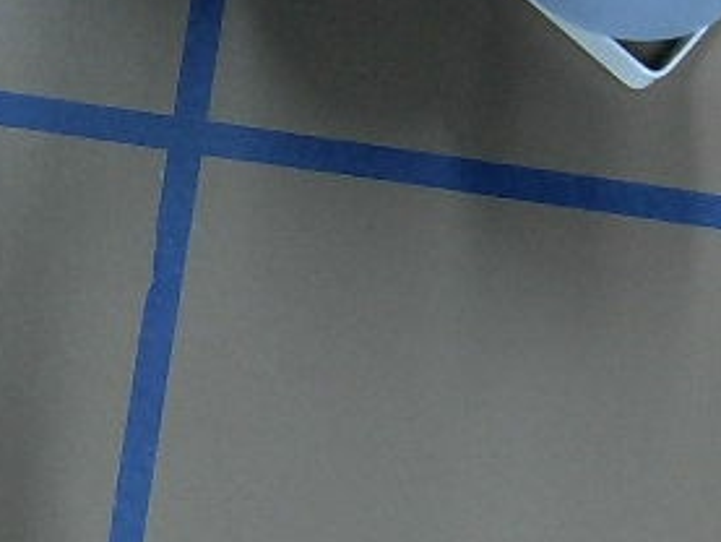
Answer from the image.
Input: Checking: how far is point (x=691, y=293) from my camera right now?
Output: approx. 37.0 cm
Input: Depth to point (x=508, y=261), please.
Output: approx. 36.3 cm
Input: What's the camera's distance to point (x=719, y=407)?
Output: approx. 36.8 cm
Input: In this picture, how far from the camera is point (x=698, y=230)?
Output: approx. 37.2 cm
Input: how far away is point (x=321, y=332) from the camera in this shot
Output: approx. 35.4 cm
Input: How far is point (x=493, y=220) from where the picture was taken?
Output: approx. 36.4 cm
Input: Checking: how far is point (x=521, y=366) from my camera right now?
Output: approx. 36.1 cm
